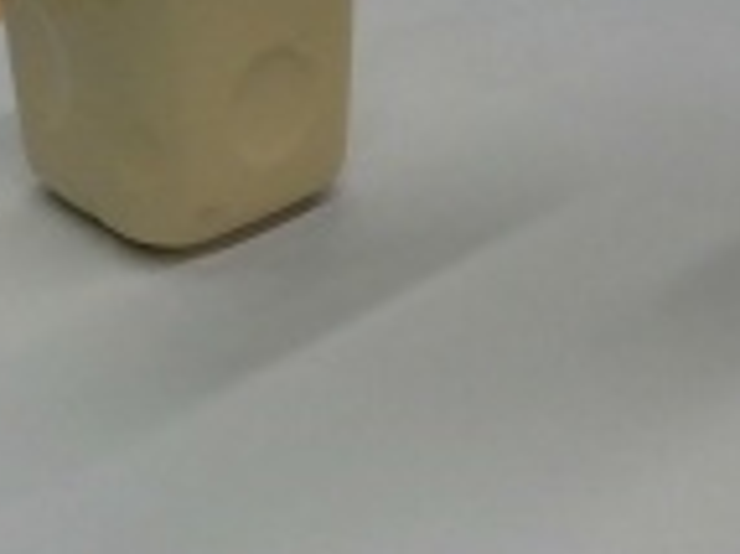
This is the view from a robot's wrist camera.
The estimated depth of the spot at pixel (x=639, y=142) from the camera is 15.8 inches.
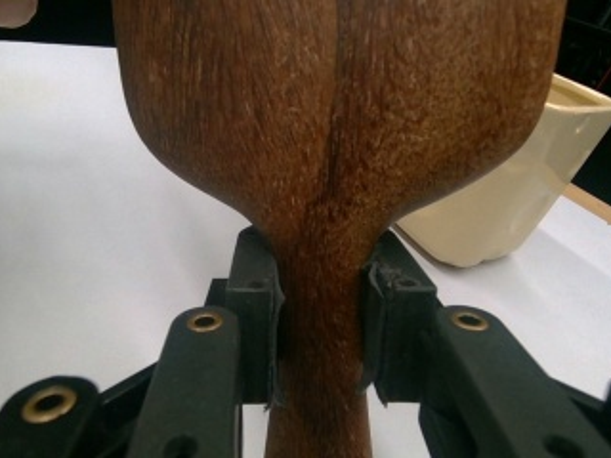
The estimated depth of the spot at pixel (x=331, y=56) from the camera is 3.1 inches.
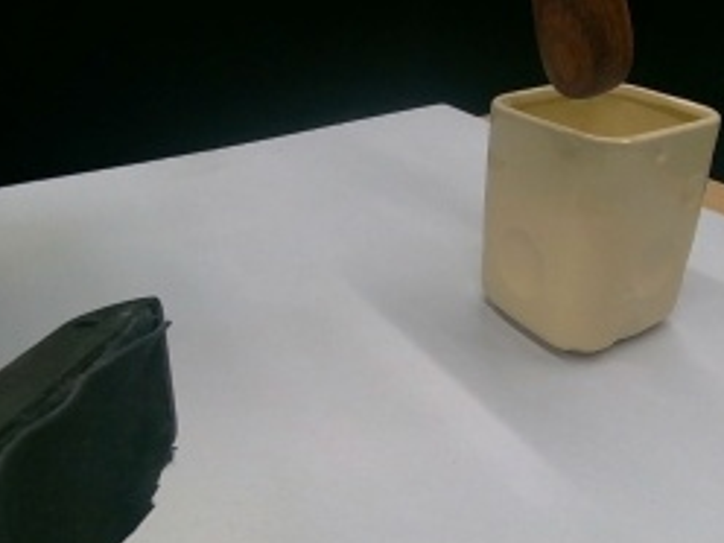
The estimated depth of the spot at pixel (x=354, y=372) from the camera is 11.7 inches.
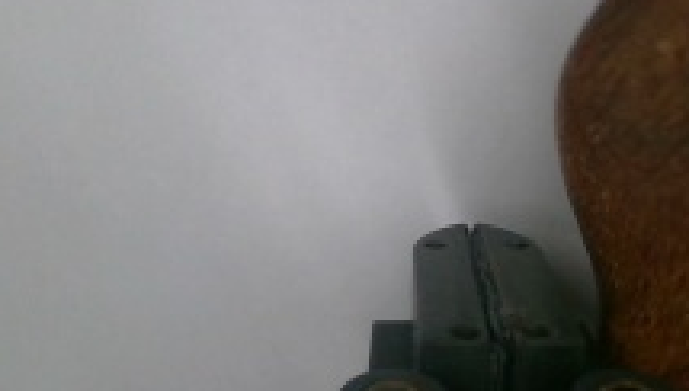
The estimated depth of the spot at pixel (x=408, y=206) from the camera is 4.8 inches.
